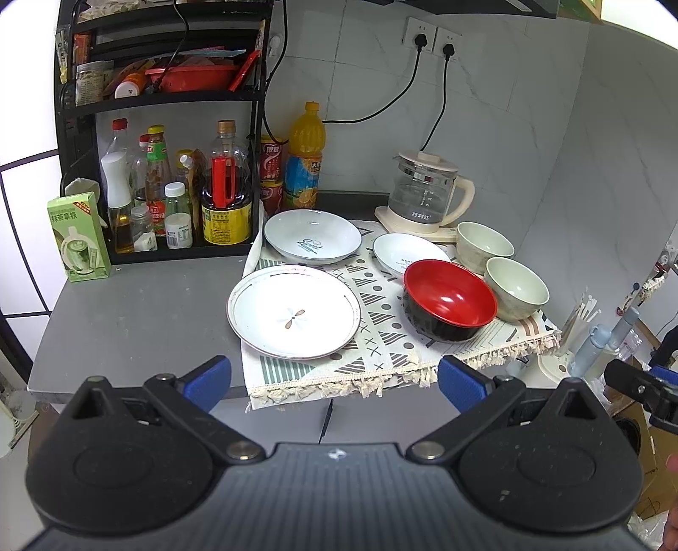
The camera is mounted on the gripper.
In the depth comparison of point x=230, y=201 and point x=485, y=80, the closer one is point x=230, y=201.
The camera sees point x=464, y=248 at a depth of 25.8 inches.
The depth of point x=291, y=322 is 18.4 inches.
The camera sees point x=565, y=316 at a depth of 39.2 inches.
